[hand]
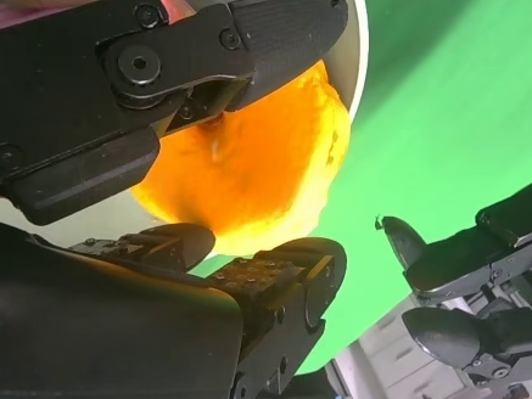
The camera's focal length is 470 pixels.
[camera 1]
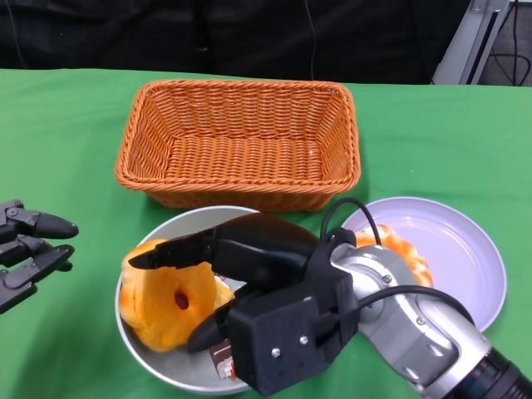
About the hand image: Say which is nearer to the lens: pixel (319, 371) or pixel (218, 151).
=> Pixel (218, 151) is closer to the camera.
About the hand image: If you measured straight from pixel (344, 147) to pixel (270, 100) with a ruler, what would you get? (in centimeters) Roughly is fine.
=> Around 3 cm, point to point.
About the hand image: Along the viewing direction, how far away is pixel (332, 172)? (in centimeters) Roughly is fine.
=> Somewhere near 19 cm.
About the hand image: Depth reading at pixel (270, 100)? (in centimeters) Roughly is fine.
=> Depth: 18 cm.
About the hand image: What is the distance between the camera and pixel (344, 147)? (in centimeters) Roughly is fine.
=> About 18 cm.
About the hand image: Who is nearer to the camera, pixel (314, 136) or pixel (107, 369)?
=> The closer one is pixel (107, 369).
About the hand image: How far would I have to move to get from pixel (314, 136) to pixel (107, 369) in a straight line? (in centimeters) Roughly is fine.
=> 13 cm
